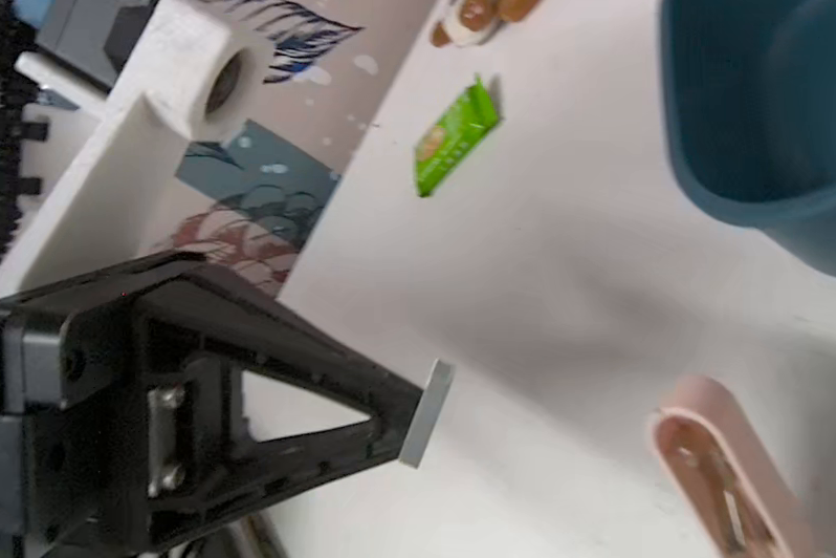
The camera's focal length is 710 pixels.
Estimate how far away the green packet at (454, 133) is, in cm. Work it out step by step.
True span ≈ 7.8 cm
Edges: (415, 176), (490, 97)
Span in the image = sqrt((490 - 415)^2 + (176 - 97)^2) = 109 px
Distance from the camera = focal length * true span / span in the image = 710 * 7.8 / 109 = 50.8 cm
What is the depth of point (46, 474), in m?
0.162
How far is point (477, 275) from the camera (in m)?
0.424
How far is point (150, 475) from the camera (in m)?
0.183
